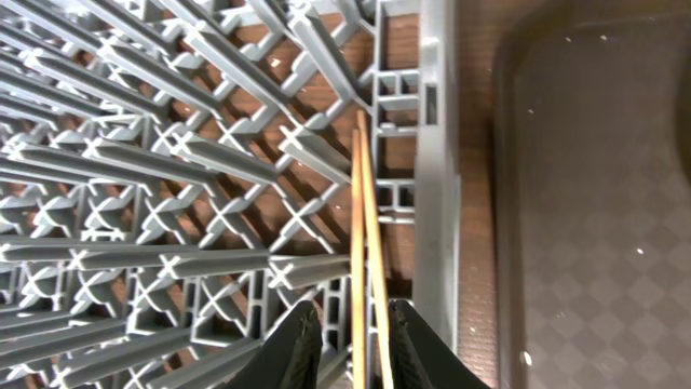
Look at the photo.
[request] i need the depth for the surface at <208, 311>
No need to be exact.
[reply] 22cm
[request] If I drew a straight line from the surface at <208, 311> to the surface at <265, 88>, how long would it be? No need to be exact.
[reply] 14cm
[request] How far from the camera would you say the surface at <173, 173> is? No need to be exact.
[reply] 21cm
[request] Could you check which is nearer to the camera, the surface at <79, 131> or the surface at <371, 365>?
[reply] The surface at <371, 365>
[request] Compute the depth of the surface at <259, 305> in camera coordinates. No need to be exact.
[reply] 21cm
